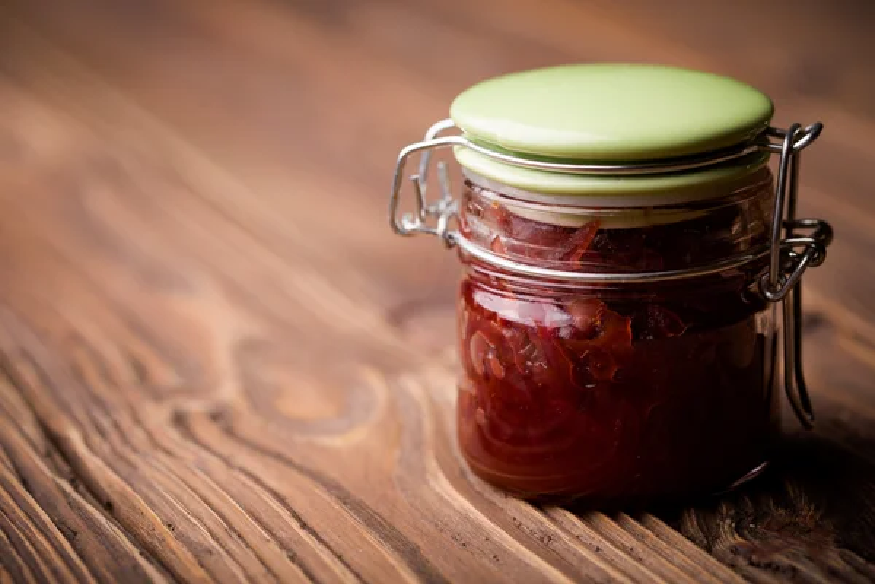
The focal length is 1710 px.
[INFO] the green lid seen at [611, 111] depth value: 32.7 centimeters
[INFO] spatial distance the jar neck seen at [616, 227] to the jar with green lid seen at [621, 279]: 1.0 centimeters
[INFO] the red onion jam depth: 33.1 centimeters
